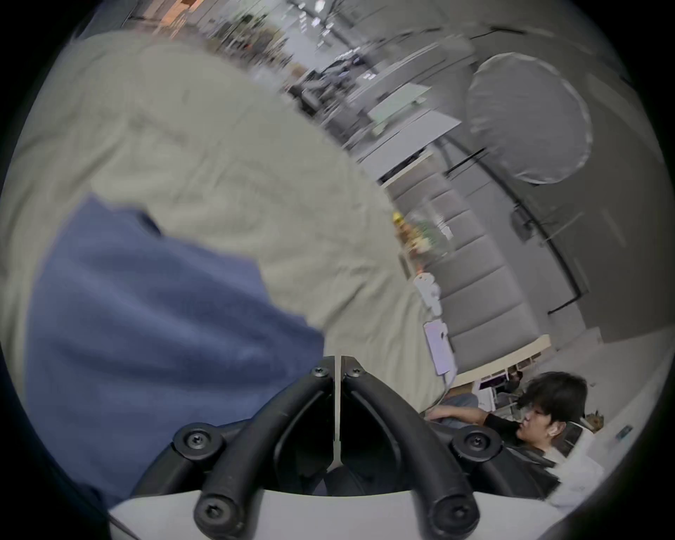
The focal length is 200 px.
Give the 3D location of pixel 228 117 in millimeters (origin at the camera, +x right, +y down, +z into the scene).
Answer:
(-204, -285, 264)

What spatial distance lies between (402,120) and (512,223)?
489.6 cm

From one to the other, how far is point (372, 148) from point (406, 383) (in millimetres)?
3729

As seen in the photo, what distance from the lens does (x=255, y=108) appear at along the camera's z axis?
373mm

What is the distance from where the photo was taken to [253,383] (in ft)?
0.438

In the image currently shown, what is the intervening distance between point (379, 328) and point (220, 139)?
1.341 feet

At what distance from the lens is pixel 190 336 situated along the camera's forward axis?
0.111 m

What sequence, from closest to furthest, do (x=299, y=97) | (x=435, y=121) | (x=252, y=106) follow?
(x=252, y=106)
(x=435, y=121)
(x=299, y=97)

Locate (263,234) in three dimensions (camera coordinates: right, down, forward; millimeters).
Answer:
(-89, -44, 226)

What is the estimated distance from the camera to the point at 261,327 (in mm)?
167

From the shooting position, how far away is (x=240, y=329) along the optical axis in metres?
0.150

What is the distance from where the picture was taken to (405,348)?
376 millimetres

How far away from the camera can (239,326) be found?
150 mm

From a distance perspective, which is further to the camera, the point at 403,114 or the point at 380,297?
the point at 403,114

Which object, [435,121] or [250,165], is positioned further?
[435,121]

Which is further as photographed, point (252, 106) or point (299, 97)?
point (299, 97)

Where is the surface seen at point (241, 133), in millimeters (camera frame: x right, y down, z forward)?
(-172, -248, 277)

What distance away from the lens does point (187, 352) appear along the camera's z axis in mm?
104

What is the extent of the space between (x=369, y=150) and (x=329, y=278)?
12.048ft

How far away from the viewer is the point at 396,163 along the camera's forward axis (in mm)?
2469

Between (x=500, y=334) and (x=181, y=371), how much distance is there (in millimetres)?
834

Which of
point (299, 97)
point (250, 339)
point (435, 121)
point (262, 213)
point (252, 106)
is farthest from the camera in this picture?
point (299, 97)

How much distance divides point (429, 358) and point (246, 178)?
0.562 metres
